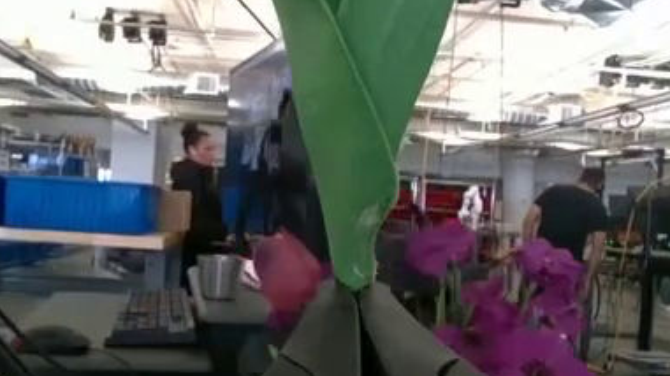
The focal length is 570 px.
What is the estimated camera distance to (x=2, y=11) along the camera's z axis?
4.278 meters

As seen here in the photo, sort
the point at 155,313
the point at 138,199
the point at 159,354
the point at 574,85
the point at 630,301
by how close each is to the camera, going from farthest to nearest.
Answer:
the point at 574,85
the point at 630,301
the point at 138,199
the point at 155,313
the point at 159,354

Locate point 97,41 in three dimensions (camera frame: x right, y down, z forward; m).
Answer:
(-1.939, -1.194, 4.551)

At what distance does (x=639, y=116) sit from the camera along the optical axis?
477.9 centimetres

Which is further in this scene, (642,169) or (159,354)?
(642,169)

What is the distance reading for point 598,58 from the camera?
476.7cm

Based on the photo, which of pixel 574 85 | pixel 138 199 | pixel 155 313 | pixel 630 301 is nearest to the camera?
pixel 155 313

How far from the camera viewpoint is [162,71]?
184.09 inches

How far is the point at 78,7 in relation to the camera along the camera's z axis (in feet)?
14.693

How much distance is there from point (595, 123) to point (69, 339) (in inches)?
185.58

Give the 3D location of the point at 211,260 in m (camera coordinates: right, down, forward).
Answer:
(-0.228, 0.135, 1.029)

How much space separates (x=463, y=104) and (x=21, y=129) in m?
3.529

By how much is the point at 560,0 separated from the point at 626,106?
1.376 metres

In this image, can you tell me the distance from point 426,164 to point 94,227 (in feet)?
10.091

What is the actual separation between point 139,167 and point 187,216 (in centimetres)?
243.5

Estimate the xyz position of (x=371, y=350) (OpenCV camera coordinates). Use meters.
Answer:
(0.005, 0.023, 0.080)

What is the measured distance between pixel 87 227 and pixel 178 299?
1027mm

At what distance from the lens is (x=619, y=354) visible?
12.831ft

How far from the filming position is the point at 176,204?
2329 mm

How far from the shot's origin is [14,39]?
14.174 ft

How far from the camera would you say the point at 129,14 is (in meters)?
4.620

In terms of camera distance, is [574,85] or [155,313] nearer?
[155,313]

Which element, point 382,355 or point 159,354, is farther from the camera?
point 159,354
